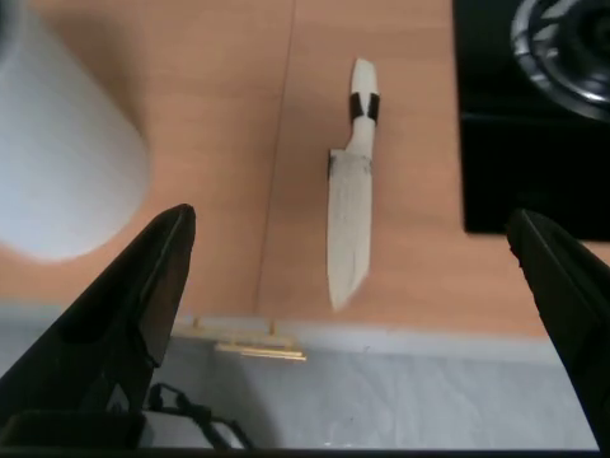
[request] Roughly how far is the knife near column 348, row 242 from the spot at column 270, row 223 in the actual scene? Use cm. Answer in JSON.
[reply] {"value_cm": 8.3}
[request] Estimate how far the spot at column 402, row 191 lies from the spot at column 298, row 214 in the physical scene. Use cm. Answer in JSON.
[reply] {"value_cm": 11.2}
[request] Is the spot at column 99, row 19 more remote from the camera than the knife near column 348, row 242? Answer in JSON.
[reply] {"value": true}
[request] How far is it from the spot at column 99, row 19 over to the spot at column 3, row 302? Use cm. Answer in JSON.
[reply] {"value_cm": 35.3}
